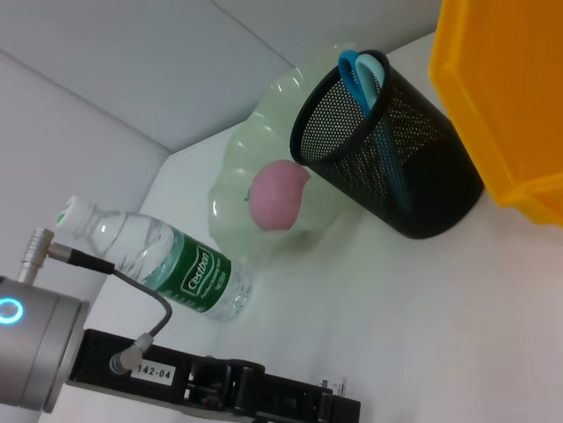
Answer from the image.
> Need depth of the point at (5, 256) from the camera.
32.1 inches
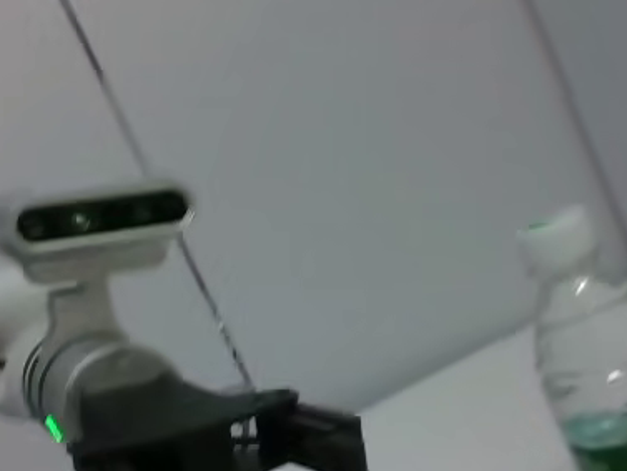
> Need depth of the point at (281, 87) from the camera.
33.9 inches
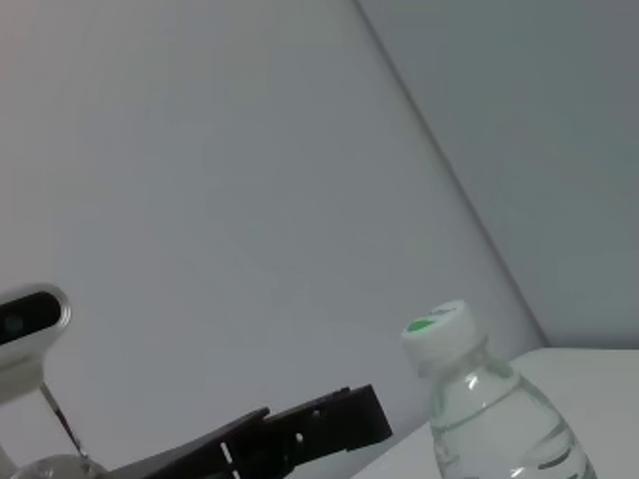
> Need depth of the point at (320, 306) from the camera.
36.8 inches
